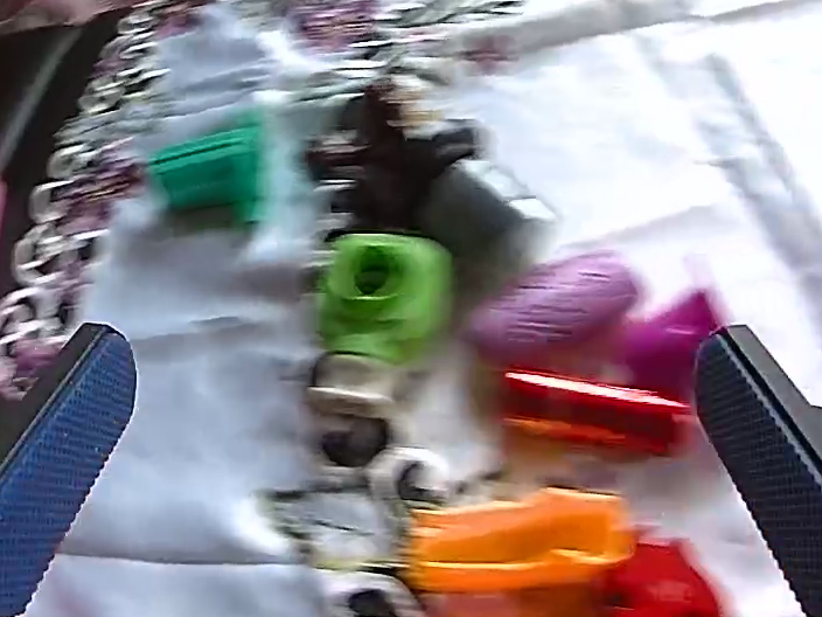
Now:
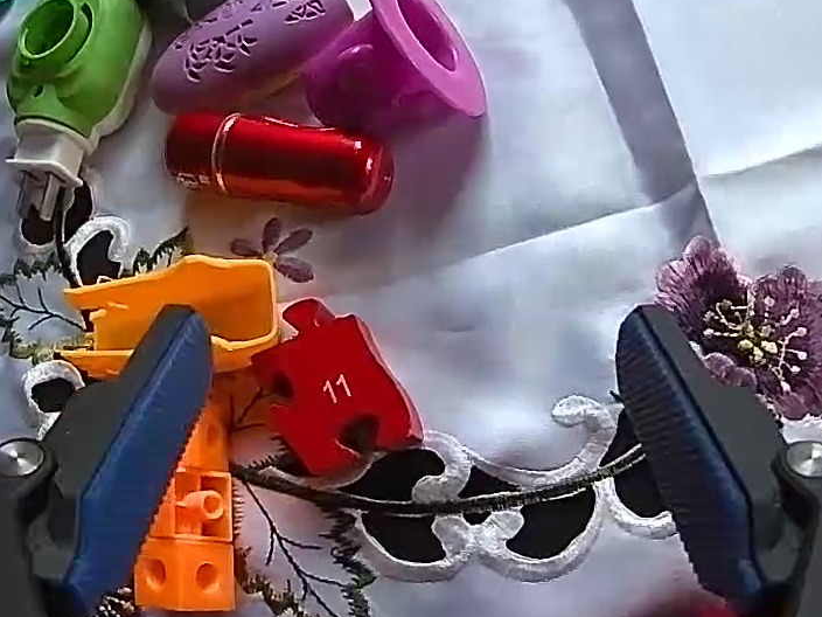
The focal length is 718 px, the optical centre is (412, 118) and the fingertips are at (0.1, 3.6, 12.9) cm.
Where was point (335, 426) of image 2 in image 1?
out of view
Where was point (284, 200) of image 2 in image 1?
[600, 445]
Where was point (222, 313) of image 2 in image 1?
[563, 537]
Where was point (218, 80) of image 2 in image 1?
[545, 341]
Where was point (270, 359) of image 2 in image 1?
[610, 572]
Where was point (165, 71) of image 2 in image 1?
[485, 327]
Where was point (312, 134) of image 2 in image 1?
[638, 396]
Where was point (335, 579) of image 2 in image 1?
out of view
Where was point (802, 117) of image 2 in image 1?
out of view
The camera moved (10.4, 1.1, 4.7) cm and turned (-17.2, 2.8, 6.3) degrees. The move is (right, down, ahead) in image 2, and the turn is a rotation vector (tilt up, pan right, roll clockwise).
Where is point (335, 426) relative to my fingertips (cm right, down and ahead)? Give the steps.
In image 1: out of view, so can't triangulate
Depth ≈ 16.7 cm
Right of the camera ≈ -1.9 cm
Down from the camera ≈ 7.7 cm
Offset = (right, down, depth) − fingertips = (-1.9, 7.7, 16.7) − (0.1, 3.6, 12.9) = (-2.0, 4.1, 3.8) cm
If I closed now, would that point be between the fingertips? no
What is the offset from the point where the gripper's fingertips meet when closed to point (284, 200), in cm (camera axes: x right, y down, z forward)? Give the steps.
In image 1: (600, 445)
Lens distortion: too large to triangulate
Depth ≈ 21.2 cm
Right of the camera = (x − centre x) × depth ÷ focal length = (284 − 412) × 21.2 ÷ 718 = -3.8 cm
Down from the camera = (y − centre y) × depth ÷ focal length = (200 − 118) × 21.2 ÷ 718 = 2.4 cm
Offset = (right, down, depth) − fingertips = (-3.8, 2.4, 21.2) − (0.1, 3.6, 12.9) = (-3.9, -1.2, 8.3) cm
If I closed now, would that point be between the fingertips? no
